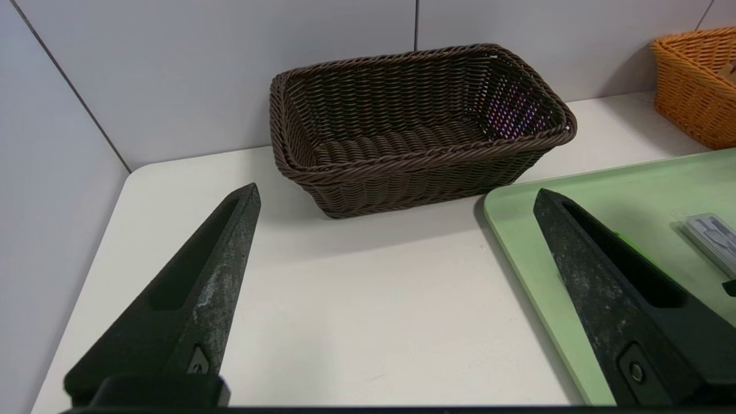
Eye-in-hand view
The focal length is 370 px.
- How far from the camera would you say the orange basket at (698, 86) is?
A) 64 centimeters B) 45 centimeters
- B)
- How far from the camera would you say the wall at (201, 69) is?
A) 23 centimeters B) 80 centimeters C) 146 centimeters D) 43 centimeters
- D)
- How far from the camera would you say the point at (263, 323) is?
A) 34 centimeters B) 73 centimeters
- A)
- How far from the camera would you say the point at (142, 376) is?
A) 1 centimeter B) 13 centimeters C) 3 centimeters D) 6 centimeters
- D)
